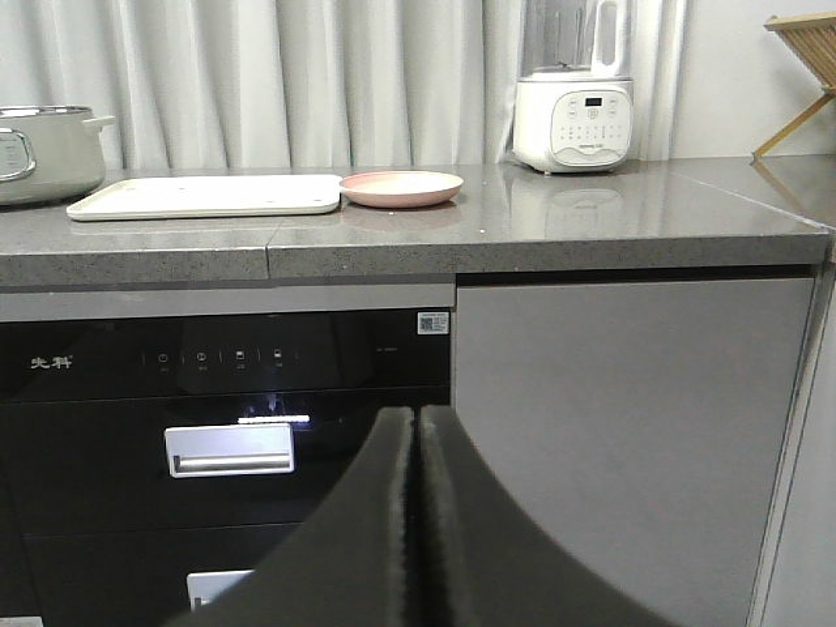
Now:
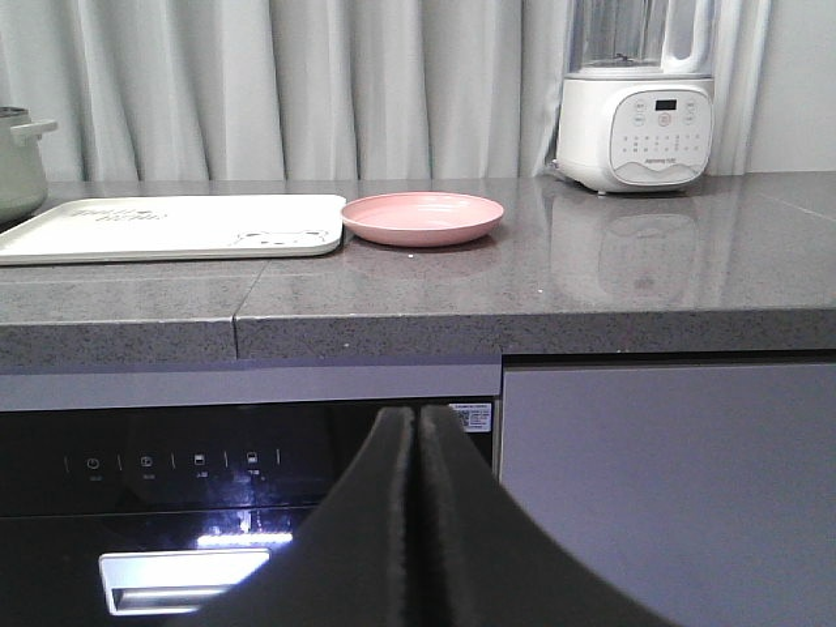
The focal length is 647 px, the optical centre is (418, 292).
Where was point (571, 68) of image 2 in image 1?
[522, 73]
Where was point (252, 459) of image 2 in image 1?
[278, 354]
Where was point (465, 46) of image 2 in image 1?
[438, 56]
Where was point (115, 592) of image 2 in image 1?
[175, 458]
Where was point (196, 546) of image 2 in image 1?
[236, 422]
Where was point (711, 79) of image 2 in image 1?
[630, 81]
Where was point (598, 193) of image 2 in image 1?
[545, 174]
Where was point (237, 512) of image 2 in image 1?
[267, 395]
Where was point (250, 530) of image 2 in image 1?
[276, 410]
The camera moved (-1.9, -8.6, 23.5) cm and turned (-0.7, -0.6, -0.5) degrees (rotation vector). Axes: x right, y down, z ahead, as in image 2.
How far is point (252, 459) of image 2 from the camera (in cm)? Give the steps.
Same point in image 1: (278, 354)
Lens distortion: small
Without the rotation = (278, 354) rotated by (0.7, 0.6, 0.5) degrees = (285, 345)
Parallax in y = 345 − 459 = -114 px
Pixels from centre = 345 − 292 = 53 px
Depth = (focal length × move down − pixels from centre × move ahead) / parallax = (647 × (-8.6) − 53 × 23.5) / (-114) = (-5564.2 − 1245.5) / (-114) = -6809.7 / (-114) = 59.7 cm
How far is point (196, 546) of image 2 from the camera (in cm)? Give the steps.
Same point in image 1: (236, 422)
Lens distortion: small
Without the rotation = (236, 422) rotated by (0.7, 0.6, 0.5) degrees = (243, 412)
Parallax in y = 412 − 546 = -134 px
Pixels from centre = 412 − 292 = 120 px
Depth = (focal length × move down − pixels from centre × move ahead) / parallax = (647 × (-8.6) − 120 × 23.5) / (-134) = (-5564.2 − 2820) / (-134) = -8384.2 / (-134) = 62.6 cm
